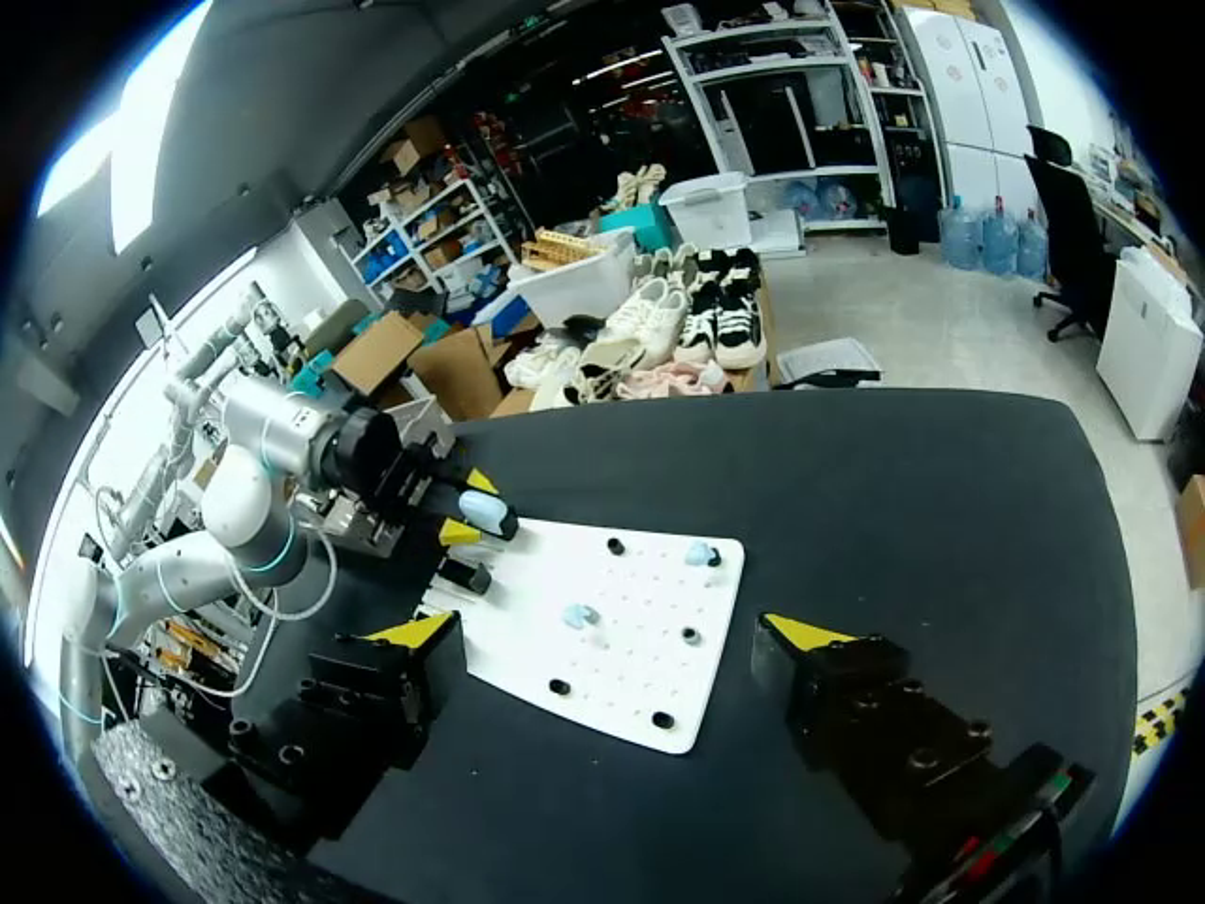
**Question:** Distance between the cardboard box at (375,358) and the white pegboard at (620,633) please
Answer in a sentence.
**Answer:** A straight line from the cardboard box at (375,358) to the white pegboard at (620,633) would be 1427 millimetres long.

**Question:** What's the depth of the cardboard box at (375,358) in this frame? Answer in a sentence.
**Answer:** The camera depth at the cardboard box at (375,358) is 1251 millimetres.

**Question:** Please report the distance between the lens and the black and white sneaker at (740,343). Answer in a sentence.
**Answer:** Along the camera's viewing axis, the black and white sneaker at (740,343) is 778 millimetres out.

